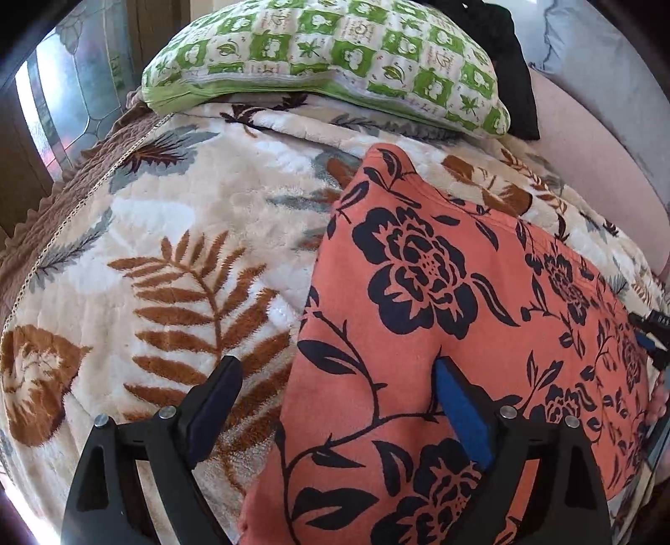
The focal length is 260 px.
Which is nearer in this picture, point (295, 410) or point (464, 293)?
point (295, 410)

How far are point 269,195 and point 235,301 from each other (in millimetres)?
96

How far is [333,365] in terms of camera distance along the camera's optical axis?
10.1 centimetres

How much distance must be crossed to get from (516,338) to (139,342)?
0.231m

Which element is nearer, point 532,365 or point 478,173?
point 532,365

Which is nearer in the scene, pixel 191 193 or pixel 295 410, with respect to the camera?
pixel 295 410

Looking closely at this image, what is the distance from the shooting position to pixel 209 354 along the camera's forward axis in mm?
125

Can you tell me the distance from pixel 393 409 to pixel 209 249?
0.147 m

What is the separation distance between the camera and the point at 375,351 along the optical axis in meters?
0.106

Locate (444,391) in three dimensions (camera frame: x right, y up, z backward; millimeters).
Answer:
(46, -43, -94)

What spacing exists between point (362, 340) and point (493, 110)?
0.308m

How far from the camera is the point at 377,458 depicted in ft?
0.266

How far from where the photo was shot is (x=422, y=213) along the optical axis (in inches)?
5.98

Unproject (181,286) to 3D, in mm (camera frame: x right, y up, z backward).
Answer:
(-96, 1, -142)

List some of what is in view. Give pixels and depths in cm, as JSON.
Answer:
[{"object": "plush blanket", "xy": [176, 234], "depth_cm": 16.3}, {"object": "orange floral garment", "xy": [439, 335], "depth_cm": 11.3}]

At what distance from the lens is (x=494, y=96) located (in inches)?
7.59

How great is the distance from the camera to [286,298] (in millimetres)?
148

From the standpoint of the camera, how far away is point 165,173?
0.201m
